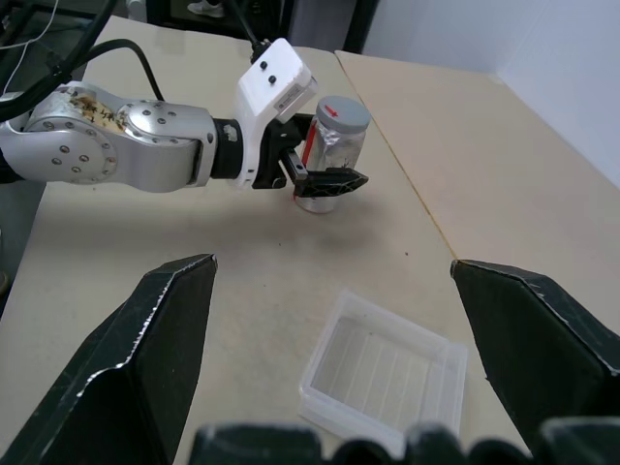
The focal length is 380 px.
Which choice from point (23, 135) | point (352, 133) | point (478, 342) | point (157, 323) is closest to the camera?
point (157, 323)

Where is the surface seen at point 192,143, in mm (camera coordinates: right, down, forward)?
(-82, -66, 274)

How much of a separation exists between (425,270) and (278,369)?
181 mm

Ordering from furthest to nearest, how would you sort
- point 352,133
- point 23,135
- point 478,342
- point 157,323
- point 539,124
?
point 539,124, point 352,133, point 23,135, point 478,342, point 157,323

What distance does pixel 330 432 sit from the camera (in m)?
0.249

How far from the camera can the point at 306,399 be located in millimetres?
253

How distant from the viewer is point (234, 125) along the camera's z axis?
29.8 cm

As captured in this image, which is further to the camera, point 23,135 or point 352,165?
point 352,165

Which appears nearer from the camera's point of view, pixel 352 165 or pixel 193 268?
pixel 193 268

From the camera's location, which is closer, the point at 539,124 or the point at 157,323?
the point at 157,323

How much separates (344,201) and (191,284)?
344 mm

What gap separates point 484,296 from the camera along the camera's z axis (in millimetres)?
87

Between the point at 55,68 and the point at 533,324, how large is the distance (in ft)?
0.917

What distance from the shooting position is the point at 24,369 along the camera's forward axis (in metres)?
0.232

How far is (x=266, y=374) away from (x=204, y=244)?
0.123 m

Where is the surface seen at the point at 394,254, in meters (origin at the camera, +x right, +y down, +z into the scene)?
(0.087, 0.019, 0.379)

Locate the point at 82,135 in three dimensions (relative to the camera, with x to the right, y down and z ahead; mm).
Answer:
(-143, -64, 242)

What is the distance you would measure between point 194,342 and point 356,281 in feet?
0.880

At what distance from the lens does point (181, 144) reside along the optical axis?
269 millimetres

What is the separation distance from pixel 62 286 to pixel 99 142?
0.106 metres

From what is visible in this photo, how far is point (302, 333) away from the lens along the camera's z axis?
0.293 metres

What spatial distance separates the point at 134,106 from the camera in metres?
0.264

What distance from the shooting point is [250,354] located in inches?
10.67
